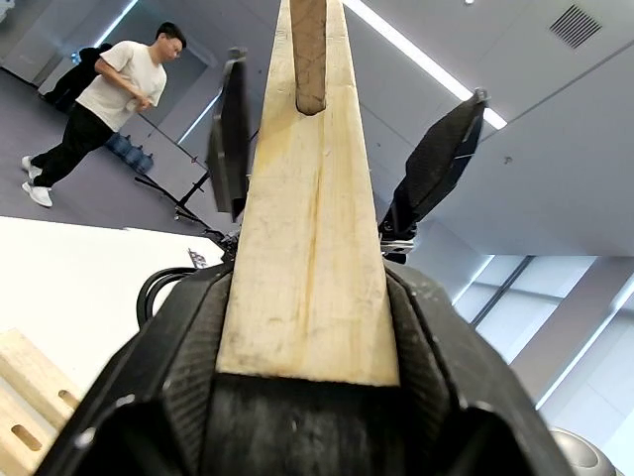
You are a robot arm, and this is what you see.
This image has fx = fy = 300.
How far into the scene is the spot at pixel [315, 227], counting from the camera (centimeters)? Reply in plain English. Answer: Maybe 8.9 centimetres.
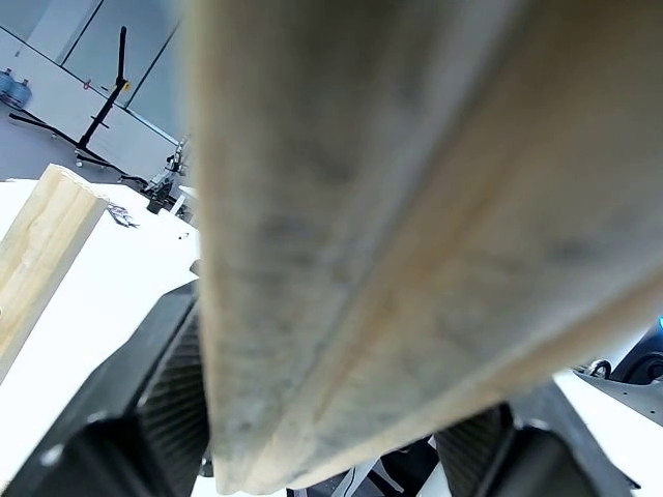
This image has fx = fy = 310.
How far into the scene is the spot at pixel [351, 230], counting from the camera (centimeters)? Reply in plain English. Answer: Maybe 4.1 centimetres.
